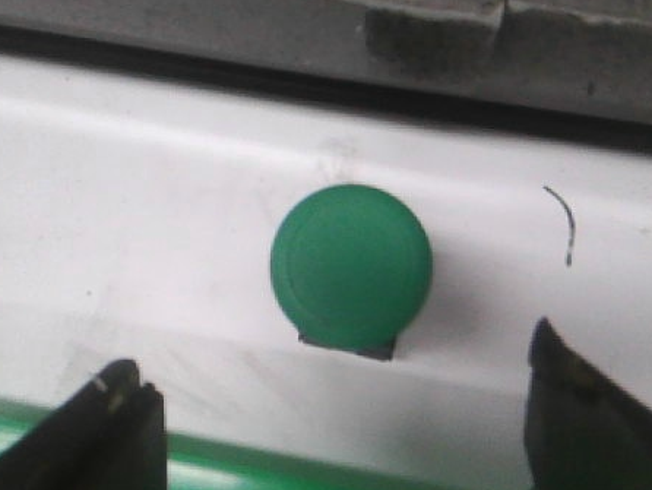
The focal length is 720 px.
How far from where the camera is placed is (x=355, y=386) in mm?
228

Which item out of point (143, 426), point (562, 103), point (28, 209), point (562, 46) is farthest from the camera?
point (28, 209)

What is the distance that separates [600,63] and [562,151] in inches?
2.99

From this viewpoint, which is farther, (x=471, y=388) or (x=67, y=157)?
(x=67, y=157)

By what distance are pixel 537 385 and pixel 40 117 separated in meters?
0.206

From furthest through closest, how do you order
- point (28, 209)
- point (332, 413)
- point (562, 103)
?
point (28, 209)
point (332, 413)
point (562, 103)

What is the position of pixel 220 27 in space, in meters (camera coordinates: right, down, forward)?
(-0.028, -0.057, 0.185)

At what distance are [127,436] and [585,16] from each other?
126mm

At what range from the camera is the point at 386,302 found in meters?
0.166

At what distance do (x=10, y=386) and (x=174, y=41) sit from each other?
0.400 feet

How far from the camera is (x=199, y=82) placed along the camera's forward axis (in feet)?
0.835

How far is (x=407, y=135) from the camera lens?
0.249m

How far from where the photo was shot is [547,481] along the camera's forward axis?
0.356 feet

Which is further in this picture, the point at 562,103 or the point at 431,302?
the point at 431,302

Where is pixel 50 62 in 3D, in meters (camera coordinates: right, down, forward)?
(-0.099, -0.066, 0.258)

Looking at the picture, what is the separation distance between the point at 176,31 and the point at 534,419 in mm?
136

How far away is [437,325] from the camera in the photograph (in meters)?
0.233

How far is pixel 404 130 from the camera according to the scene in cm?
24.9

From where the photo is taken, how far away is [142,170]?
249mm

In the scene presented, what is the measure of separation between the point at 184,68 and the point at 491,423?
15.9 centimetres

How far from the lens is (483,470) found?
0.729 feet

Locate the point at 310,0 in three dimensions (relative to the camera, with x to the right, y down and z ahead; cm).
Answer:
(-0.4, -5.6, 16.3)
